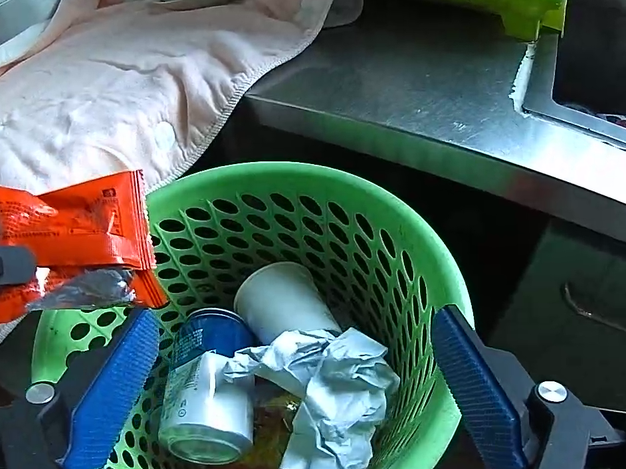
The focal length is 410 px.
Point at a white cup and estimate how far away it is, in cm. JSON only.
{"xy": [288, 298], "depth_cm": 30.8}
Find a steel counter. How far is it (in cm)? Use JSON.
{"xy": [426, 81], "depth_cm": 31.8}
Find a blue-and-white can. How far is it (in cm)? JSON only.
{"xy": [208, 388], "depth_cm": 24.4}
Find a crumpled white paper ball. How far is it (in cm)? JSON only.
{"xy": [333, 400], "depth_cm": 22.1}
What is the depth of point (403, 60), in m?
0.349
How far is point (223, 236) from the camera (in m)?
0.340
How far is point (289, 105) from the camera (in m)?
0.321
